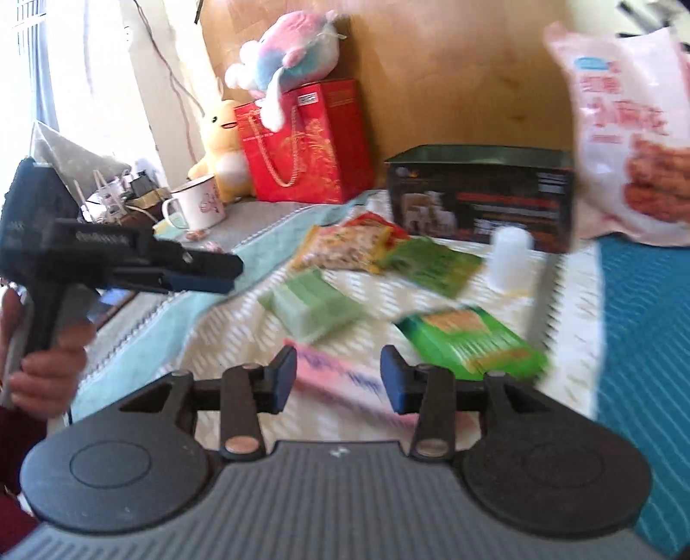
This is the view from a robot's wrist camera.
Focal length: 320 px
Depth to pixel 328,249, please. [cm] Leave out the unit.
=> 32.3
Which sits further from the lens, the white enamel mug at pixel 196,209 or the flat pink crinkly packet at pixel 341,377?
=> white enamel mug
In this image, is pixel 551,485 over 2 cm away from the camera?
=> Yes.
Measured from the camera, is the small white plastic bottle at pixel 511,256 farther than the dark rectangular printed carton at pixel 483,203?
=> No.
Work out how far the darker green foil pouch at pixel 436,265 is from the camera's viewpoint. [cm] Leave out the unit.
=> 28.3
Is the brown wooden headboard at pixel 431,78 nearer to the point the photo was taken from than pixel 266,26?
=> Yes.
